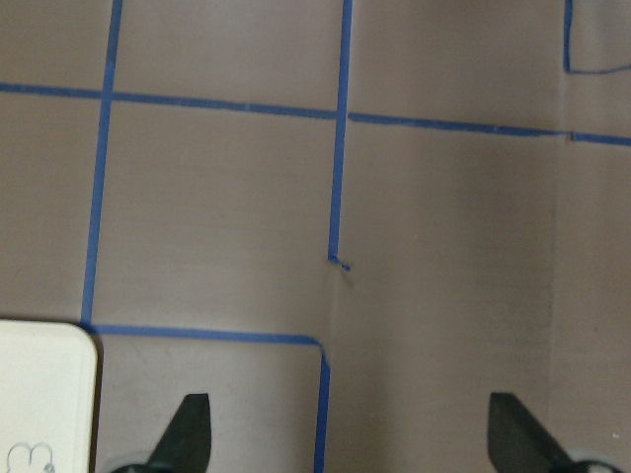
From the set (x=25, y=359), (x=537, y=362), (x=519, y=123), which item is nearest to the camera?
(x=25, y=359)

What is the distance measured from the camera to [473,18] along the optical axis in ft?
1.735

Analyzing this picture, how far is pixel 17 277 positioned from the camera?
43.8 cm

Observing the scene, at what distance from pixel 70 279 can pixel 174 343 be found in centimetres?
11.7

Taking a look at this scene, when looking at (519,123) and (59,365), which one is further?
(519,123)

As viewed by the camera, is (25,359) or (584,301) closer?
(25,359)

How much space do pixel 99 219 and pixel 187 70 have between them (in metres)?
0.179

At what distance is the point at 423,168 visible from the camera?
49.5 centimetres

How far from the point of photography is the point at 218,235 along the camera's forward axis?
1.519ft

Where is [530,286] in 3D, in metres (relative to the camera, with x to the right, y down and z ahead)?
(0.231, 0.054, 0.489)

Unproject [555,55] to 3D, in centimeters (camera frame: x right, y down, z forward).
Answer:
(28.1, -21.2, 53.4)

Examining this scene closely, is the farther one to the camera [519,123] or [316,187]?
[519,123]

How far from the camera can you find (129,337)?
442mm

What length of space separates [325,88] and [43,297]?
35.3 cm

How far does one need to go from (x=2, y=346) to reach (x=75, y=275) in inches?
3.59

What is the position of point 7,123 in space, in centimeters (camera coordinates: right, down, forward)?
(-30.7, -11.2, 45.7)

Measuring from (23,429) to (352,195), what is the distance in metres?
0.384

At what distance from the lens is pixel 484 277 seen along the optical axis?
1.591 feet

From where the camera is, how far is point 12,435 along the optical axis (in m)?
0.420

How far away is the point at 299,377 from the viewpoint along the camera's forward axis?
452 mm

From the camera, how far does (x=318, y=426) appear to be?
44.7cm

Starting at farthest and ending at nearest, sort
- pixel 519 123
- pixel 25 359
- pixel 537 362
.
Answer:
pixel 519 123 → pixel 537 362 → pixel 25 359

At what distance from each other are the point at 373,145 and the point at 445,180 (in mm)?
87
